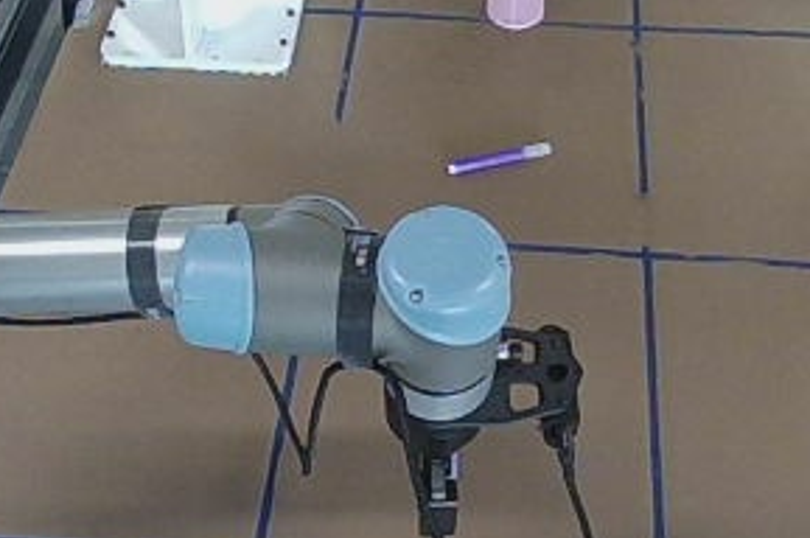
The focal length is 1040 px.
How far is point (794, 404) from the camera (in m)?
1.121
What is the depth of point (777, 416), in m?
1.116
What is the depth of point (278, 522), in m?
1.050
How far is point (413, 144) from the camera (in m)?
1.345
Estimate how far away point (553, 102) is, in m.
1.388
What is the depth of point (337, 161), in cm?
132.3
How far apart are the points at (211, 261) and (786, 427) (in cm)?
73.8
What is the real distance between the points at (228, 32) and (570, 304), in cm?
63.2
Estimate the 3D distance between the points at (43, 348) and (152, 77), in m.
0.432
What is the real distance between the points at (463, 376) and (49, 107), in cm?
96.2
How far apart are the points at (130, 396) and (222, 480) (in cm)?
14.9
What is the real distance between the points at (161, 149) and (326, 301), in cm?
82.7
